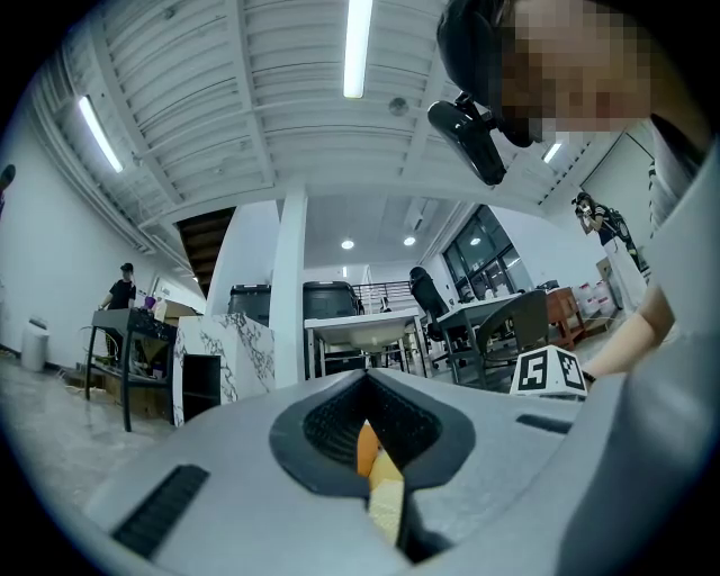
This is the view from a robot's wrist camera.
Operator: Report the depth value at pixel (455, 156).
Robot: approx. 198cm
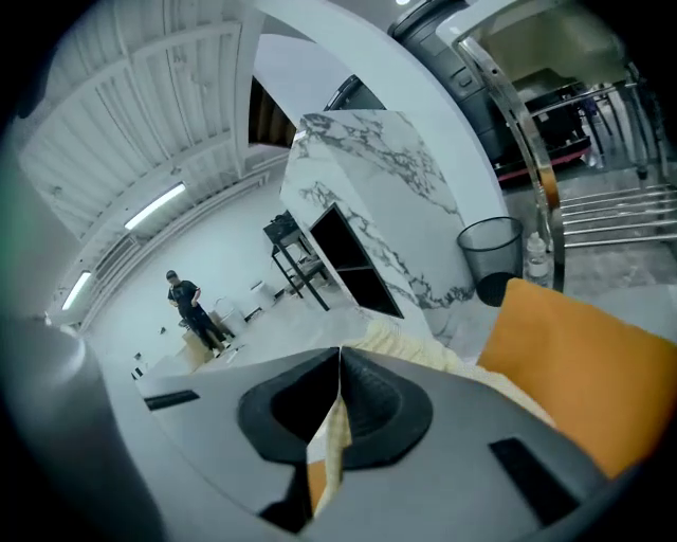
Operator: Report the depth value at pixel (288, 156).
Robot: approx. 312cm
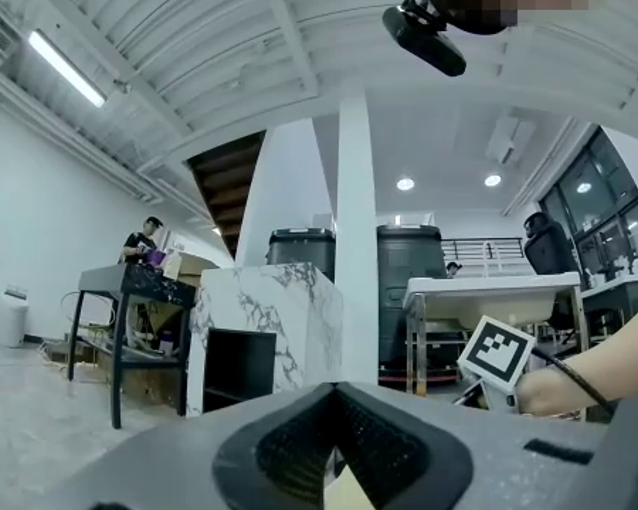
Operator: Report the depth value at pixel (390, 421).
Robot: approx. 6cm
